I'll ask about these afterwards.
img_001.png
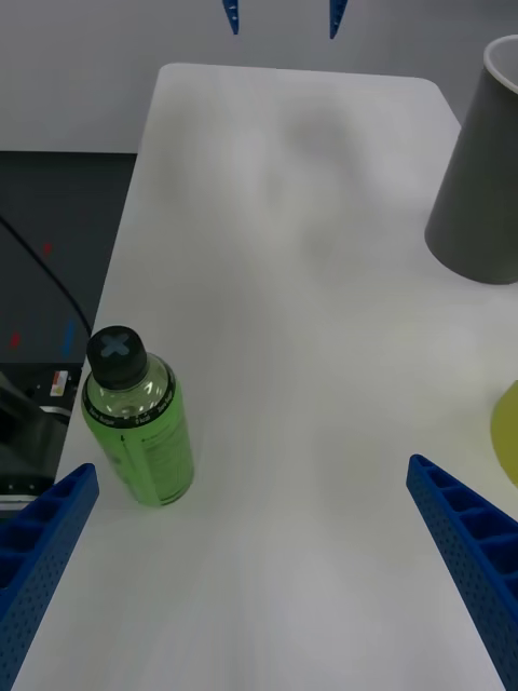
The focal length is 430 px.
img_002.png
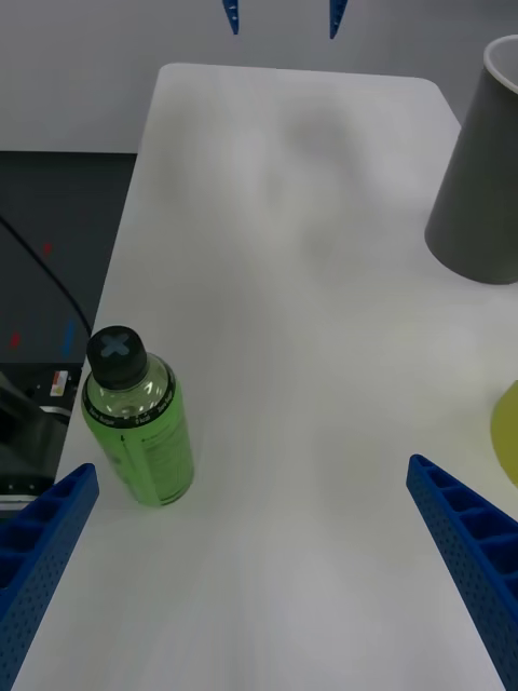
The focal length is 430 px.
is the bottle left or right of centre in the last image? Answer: left
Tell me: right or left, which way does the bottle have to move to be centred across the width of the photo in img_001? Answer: right
